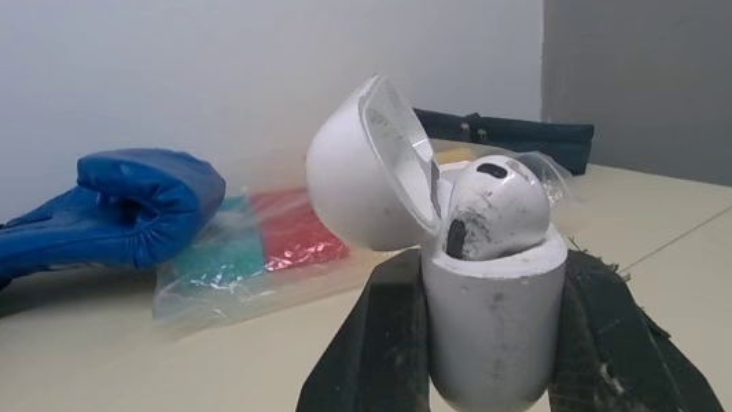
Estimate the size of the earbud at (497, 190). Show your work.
Physical size ≈ 1.4 cm
Endpoints: (497, 155), (497, 257)
Size in pixels = 257 - 155 = 102 px
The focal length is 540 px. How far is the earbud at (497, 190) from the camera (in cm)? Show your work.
Depth = focal length · physical size / size in pixels = 540 · 1.4 / 102 = 7.4 cm
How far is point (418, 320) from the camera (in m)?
0.070
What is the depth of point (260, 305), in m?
0.392
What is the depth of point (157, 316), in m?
0.359
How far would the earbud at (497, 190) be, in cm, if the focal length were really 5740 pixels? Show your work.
Depth = focal length · physical size / size in pixels = 5740 · 1.4 / 102 = 78.8 cm
